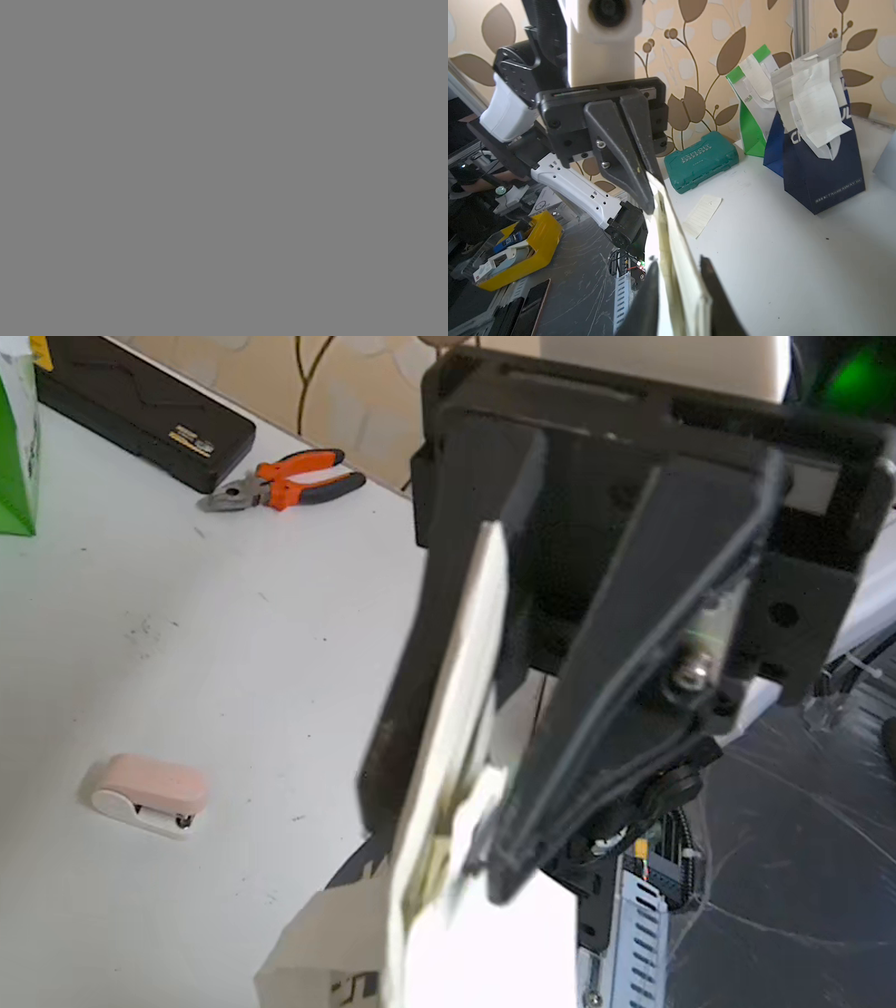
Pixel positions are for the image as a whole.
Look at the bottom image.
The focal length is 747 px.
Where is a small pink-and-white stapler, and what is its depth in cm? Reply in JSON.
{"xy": [149, 794], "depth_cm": 45.1}
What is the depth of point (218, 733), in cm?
50.6
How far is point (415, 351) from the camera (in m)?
0.718
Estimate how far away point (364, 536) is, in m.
0.673
